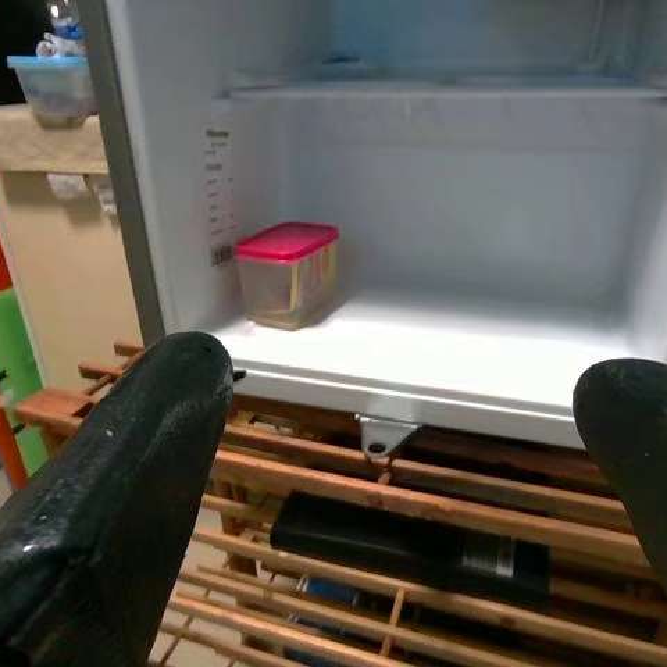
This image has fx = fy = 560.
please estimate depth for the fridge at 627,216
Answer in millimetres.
Measured from the camera, the fridge at 627,216 is 472 mm away.

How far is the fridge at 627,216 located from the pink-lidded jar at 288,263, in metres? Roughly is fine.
The fridge at 627,216 and the pink-lidded jar at 288,263 sit about 0.29 m from each other.

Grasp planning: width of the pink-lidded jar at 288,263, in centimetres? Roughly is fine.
The real-world width of the pink-lidded jar at 288,263 is close to 8 cm.

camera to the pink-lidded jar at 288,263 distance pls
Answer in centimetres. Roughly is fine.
The camera is separated from the pink-lidded jar at 288,263 by 44 cm.

